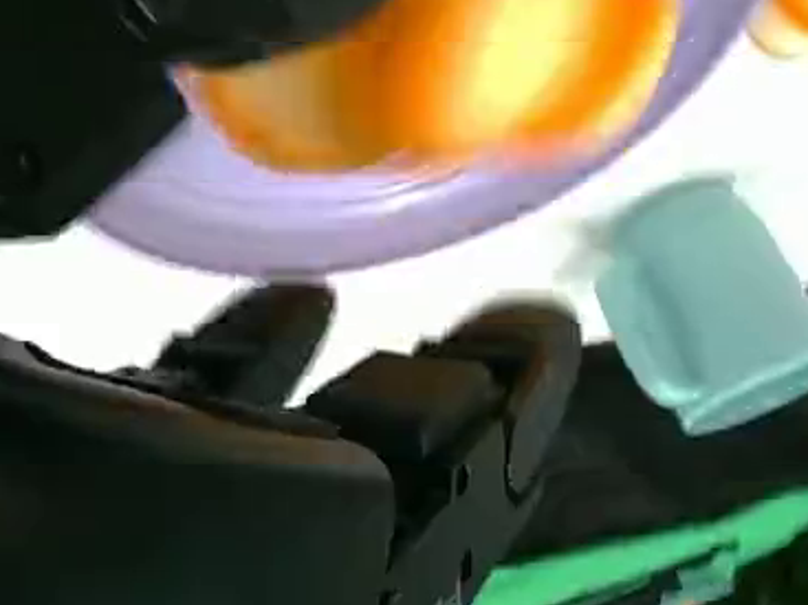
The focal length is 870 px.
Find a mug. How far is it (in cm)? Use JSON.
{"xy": [723, 335], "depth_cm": 35.2}
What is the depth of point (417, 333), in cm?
44.1
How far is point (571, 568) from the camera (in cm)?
82.0
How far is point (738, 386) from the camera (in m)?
0.348
